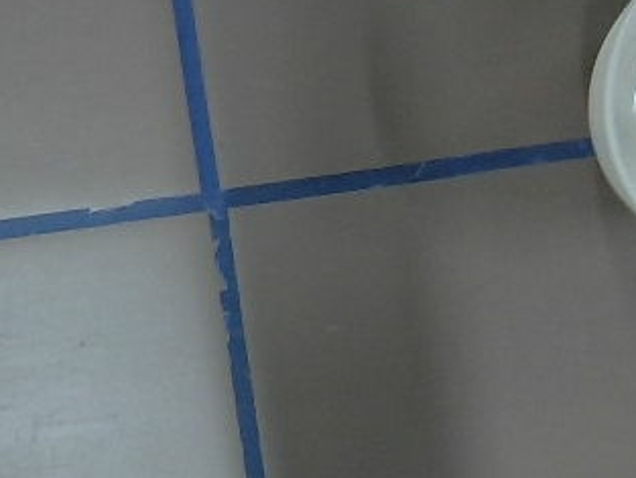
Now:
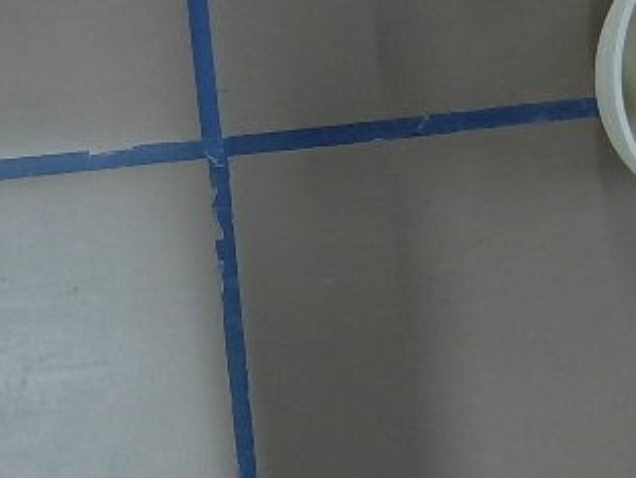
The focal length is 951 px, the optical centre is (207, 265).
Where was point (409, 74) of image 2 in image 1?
[405, 120]
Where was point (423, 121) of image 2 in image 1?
[421, 166]
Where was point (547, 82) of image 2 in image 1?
[543, 123]
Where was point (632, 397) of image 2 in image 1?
out of view
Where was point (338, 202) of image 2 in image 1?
[339, 249]
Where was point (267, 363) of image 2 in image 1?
[275, 411]
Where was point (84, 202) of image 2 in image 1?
[87, 258]
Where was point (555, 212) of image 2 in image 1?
[558, 251]
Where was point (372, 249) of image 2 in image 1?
[376, 294]
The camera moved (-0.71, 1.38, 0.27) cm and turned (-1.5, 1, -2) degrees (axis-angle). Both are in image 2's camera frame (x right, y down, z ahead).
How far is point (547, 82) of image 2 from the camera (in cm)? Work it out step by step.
Match in image 1: (543, 123)
Lens distortion: small
With the camera's turn undone = (543, 123) rotated by (1.5, -1, 2) degrees = (531, 110)
Shift in y = 110 − 82 = 28 px
Pixels from centre = 110 − 265 = -155 px
Depth = (focal length × move down − pixels from centre × move ahead) ÷ shift = (951 × 1.38 − (-155) × 0.27) ÷ 28 = (1312.38 − (-41.85)) ÷ 28 = 1354.23 ÷ 28 = 48.4 cm
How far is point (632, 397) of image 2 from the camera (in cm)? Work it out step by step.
Match in image 1: out of view, so can't triangulate
Estimated depth ≈ 51.5 cm
